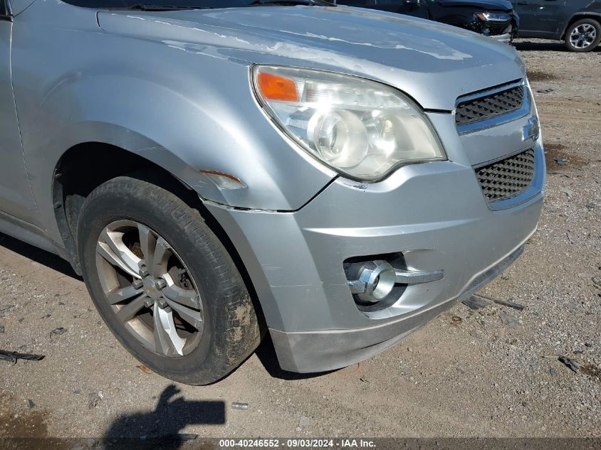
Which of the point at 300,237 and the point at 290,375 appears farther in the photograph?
the point at 290,375

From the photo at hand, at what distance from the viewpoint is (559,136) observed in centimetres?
594

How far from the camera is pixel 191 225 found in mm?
2020

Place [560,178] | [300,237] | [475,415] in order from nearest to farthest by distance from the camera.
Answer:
[300,237] < [475,415] < [560,178]

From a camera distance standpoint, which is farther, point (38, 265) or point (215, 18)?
point (38, 265)

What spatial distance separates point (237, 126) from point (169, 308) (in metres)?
0.93

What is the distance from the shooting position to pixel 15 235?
9.54ft

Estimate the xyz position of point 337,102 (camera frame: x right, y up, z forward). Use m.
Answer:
(0.12, 0.40, 1.86)

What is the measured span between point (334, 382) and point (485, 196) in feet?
3.35

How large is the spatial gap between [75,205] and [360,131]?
1.44 m

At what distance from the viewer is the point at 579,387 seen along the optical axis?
92.9 inches

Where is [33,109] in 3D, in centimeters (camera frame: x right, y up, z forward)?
(-110, 48, 232)

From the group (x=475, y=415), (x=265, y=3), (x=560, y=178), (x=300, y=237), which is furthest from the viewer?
(x=560, y=178)

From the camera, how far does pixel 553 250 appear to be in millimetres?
3495

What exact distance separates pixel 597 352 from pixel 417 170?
4.58ft

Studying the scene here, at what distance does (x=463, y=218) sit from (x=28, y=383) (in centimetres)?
197

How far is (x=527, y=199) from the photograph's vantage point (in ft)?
7.62

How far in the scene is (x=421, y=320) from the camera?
2092mm

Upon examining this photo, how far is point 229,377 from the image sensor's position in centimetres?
252

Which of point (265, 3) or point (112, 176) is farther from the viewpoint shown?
point (265, 3)

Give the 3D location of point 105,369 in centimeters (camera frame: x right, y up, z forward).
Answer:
(-88, -66, 257)

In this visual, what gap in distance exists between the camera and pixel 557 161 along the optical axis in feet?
16.8

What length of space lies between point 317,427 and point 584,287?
177 centimetres
